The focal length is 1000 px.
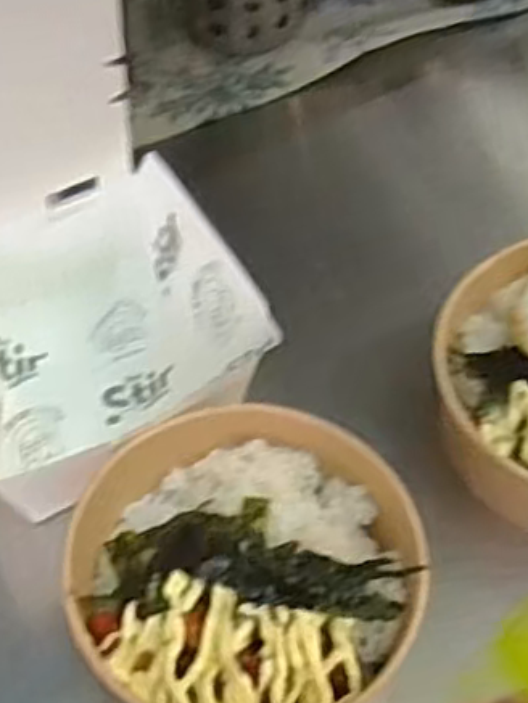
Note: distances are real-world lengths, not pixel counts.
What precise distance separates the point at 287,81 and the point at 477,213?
0.226m

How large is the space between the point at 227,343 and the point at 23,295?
0.432ft

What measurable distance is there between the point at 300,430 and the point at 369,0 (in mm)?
363

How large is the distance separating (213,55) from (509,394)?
321 millimetres

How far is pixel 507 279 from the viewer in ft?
1.560

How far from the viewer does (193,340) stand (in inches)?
19.01

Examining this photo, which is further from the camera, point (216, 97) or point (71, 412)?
point (216, 97)

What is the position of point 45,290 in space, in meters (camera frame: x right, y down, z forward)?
(-0.114, -0.032, 0.524)

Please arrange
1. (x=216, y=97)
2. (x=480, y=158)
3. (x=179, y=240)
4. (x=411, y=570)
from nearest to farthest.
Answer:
(x=411, y=570)
(x=179, y=240)
(x=216, y=97)
(x=480, y=158)

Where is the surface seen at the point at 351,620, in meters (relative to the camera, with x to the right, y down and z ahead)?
(0.034, 0.106, 0.391)

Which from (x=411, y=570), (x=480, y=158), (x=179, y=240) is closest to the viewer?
(x=411, y=570)

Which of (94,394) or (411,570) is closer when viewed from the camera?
(411,570)

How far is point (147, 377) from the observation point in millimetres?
493

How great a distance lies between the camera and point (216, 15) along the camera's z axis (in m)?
0.628

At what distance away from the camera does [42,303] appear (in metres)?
0.524

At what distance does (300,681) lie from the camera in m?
0.371

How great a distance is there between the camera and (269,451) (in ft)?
1.435

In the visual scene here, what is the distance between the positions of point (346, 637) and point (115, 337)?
0.209m

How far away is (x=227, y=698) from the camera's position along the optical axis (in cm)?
36.6

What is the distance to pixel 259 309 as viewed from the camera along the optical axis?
438 millimetres

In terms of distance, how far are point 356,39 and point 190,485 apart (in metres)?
0.326

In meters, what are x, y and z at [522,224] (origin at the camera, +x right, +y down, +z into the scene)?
(0.193, -0.094, 0.778)

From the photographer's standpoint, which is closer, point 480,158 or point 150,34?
point 150,34
